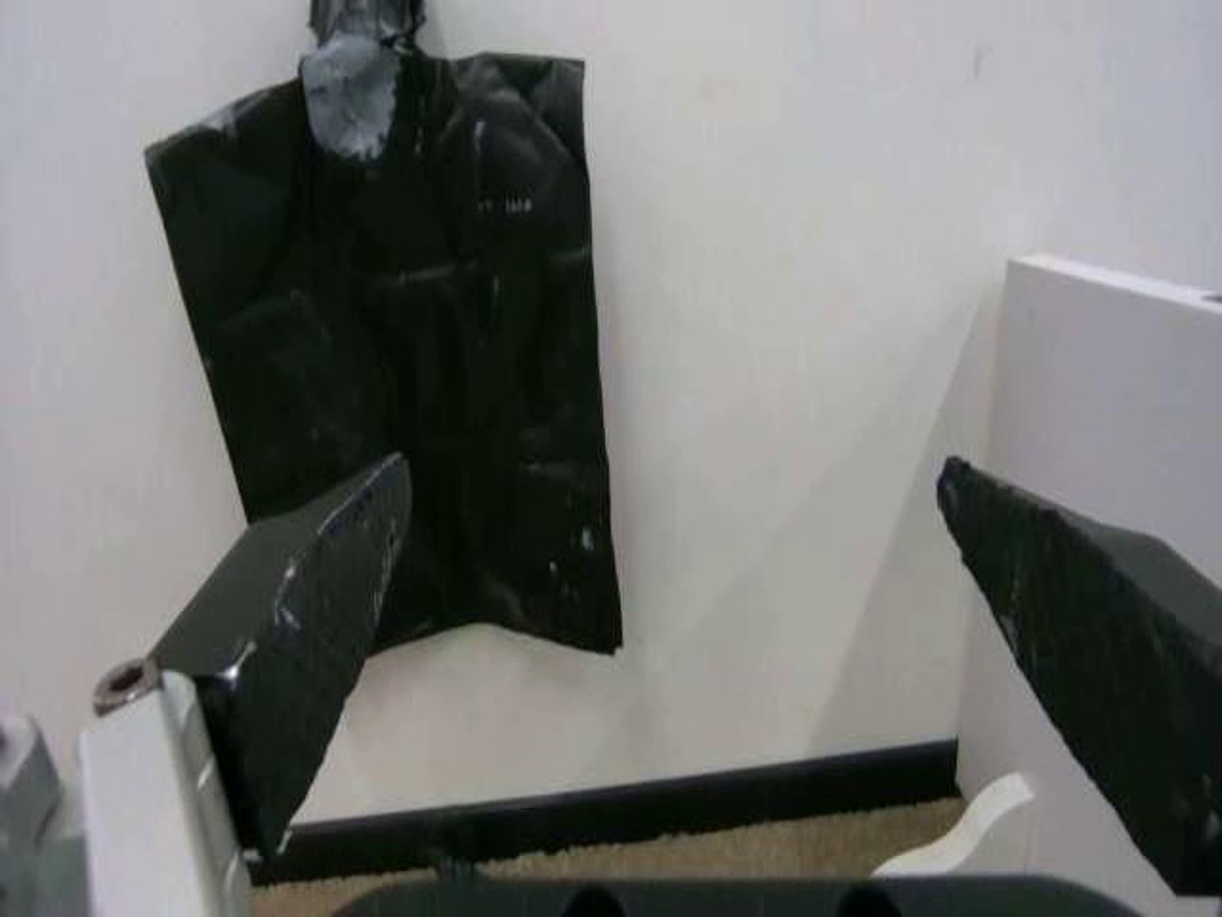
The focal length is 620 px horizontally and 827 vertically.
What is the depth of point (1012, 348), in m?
0.513
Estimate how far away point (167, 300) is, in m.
0.496
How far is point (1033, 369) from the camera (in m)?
0.487
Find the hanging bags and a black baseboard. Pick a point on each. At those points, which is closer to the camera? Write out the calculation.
Hanging bags: pixel (411, 323), depth: about 46.9 cm
Black baseboard: pixel (631, 812), depth: about 64.2 cm
Depths: 46.9 < 64.2
Closer: hanging bags
